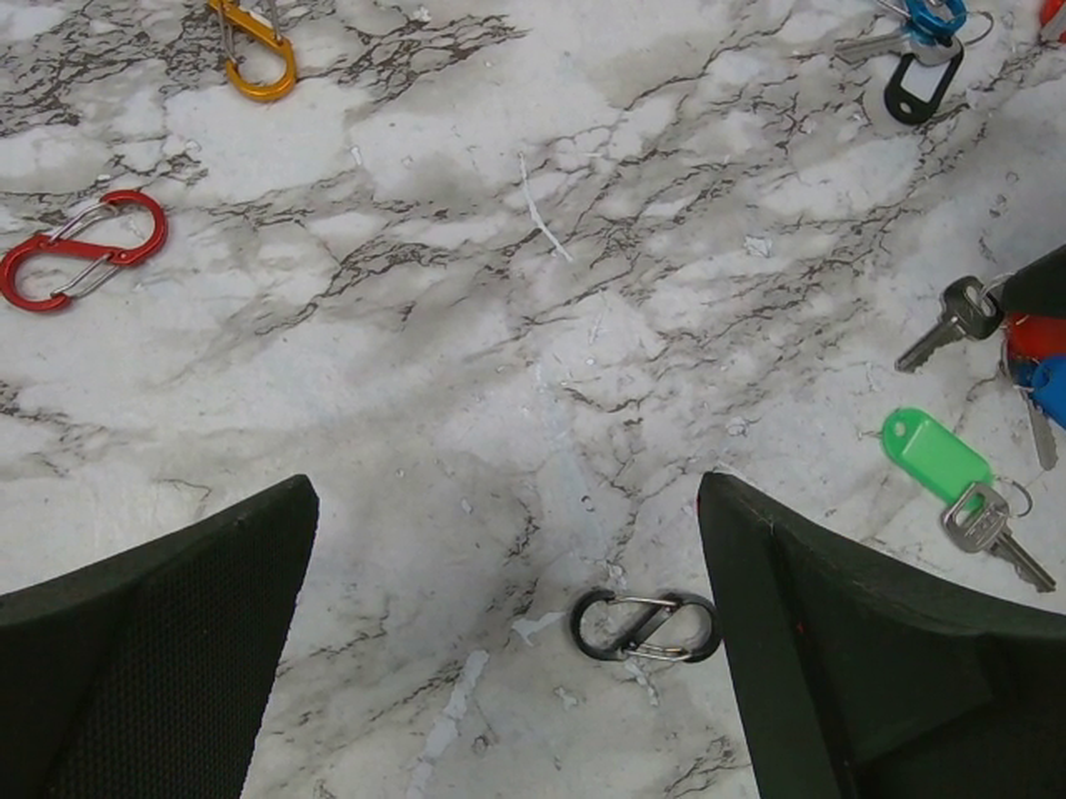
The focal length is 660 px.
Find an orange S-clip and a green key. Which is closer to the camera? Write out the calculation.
Orange S-clip: pixel (287, 79), depth ≈ 21.6 cm
Green key: pixel (923, 448), depth ≈ 24.0 cm
Comparison: 21.6 < 24.0
Answer: orange S-clip
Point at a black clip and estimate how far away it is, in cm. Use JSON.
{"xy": [630, 645], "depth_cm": 21.1}
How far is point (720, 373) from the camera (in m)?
0.233
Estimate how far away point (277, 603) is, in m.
0.124
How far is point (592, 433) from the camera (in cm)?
22.3
